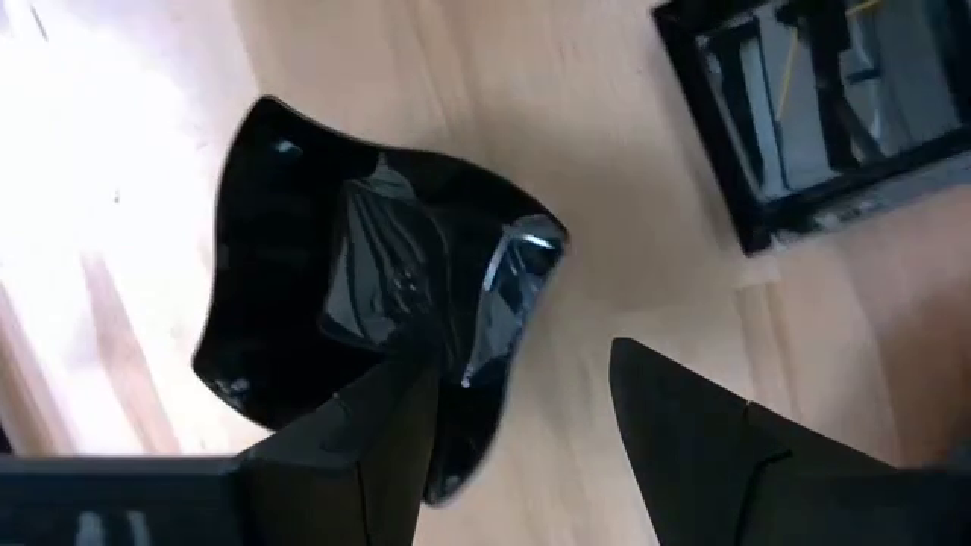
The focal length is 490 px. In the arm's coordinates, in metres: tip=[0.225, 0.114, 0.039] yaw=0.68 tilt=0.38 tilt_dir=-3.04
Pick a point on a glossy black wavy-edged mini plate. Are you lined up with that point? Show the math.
Glossy black wavy-edged mini plate: at (389, 251)
Going straight down, the gripper lands at: (566, 320)
Error right in the image ≈ -0.043 m
Error up in the image ≈ 0.023 m
Image right, in the arm's axes = (cos(yaw), sin(yaw)) = (cos(0.68), sin(0.68)) = (0.778, 0.629)
Image up, in the arm's axes = (-sin(yaw), cos(yaw)) = (-0.629, 0.778)
Move = error right * image right + error up * image up = -0.043 * (0.778, 0.629) + 0.023 * (-0.629, 0.778) = (-0.048, -0.009) m
Goal = tip + move = (0.225, 0.114) + (-0.048, -0.009) = (0.177, 0.105) m
Length of the move = sqrt((-0.048)^2 + (-0.009)^2) = 0.049 m
Lined up (within 0.02 m)? 0.049 >= 0.02, so no
